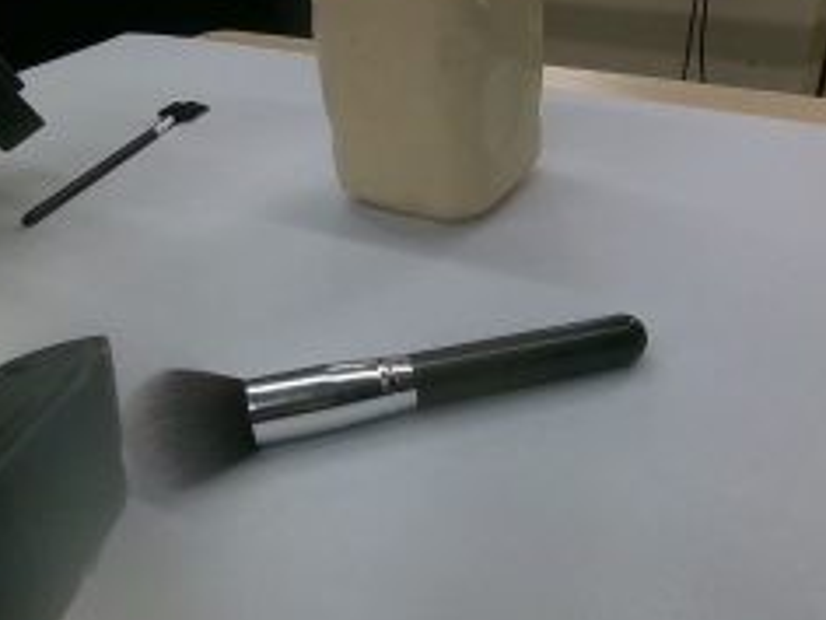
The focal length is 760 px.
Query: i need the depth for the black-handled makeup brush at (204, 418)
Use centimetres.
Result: about 22.1 cm
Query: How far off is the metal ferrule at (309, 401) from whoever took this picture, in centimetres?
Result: about 22.9 cm
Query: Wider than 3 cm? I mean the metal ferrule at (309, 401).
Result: no
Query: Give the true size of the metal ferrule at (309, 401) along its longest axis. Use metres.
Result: about 0.049 m
